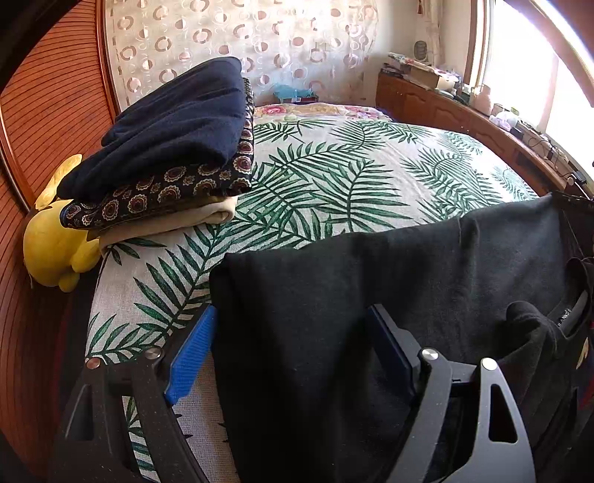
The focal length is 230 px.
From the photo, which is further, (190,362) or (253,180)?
(253,180)

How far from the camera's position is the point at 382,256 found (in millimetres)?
120

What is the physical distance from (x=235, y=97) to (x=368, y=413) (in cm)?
22.3

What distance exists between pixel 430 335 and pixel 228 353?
104mm

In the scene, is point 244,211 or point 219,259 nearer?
point 219,259

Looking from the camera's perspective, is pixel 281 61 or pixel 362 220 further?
pixel 281 61

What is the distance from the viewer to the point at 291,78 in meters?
1.524

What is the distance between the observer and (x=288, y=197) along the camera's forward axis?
18.4 cm

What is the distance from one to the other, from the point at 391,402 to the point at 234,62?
1.199 ft

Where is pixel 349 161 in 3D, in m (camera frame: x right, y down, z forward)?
(0.062, -0.094, 0.226)

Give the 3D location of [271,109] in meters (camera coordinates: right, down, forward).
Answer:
(-0.113, -0.797, 1.126)

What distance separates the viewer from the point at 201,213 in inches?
5.97

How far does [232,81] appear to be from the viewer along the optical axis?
0.164 meters

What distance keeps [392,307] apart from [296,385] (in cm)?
6.2

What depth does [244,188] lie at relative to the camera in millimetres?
136

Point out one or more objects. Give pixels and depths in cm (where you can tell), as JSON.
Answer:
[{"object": "yellow plush toy", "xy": [56, 245]}, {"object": "palm-leaf bedspread", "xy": [334, 167], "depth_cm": 21.6}, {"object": "black garment", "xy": [371, 282], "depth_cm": 11.5}]

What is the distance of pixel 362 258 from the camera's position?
0.120 metres

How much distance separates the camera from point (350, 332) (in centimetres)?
10.1
